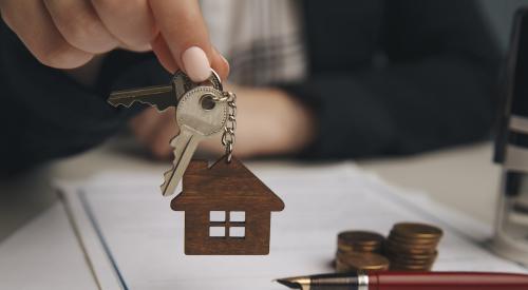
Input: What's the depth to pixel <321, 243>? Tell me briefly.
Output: Roughly 53.6 centimeters from the viewpoint.
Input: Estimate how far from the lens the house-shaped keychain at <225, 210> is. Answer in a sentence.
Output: It's about 43.0 centimeters away.
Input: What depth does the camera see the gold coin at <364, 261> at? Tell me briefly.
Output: Looks like 47.2 centimeters.
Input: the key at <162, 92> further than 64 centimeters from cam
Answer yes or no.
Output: No
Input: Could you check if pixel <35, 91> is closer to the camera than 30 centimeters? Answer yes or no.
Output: No
